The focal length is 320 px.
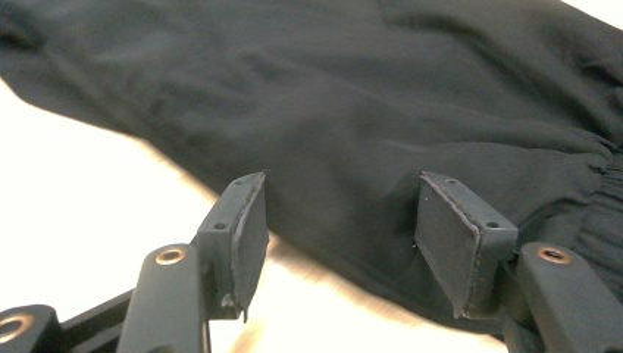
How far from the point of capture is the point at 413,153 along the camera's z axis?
13.2cm

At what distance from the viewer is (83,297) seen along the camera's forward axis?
0.109 metres

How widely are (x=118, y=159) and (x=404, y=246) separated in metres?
0.113

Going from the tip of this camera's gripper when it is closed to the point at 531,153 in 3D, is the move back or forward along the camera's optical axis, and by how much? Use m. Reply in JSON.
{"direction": "forward", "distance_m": 0.029}

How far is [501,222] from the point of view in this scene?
7.0 cm

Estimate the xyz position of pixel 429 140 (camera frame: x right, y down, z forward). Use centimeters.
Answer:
(5.3, -1.6, 14.3)

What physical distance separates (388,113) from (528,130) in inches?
2.68

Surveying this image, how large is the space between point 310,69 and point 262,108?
0.036 m

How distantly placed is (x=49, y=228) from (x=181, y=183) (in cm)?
5.6

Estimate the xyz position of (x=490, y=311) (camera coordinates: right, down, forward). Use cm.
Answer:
(4.0, 3.0, 7.1)

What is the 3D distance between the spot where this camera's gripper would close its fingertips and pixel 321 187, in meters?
0.007

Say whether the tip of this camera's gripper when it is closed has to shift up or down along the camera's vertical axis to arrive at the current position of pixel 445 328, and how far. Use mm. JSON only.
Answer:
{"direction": "down", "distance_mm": 38}

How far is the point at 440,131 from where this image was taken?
14.7 cm

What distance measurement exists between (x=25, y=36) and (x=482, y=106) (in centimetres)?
24.0

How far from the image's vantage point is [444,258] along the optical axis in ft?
0.268

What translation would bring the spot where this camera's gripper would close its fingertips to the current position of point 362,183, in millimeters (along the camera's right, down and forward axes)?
(9, -5, 1)

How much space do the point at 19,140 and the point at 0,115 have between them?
0.012 meters

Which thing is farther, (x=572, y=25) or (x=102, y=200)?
(x=572, y=25)

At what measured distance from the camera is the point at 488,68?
17.2cm

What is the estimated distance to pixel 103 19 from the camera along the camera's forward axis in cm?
17.3

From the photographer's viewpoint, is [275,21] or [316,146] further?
[275,21]

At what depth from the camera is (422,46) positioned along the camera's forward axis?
17.8cm

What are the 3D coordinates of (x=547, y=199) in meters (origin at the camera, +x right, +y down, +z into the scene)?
(0.091, 0.009, 0.122)

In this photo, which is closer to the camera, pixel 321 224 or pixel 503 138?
pixel 321 224

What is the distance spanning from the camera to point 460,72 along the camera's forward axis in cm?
17.0
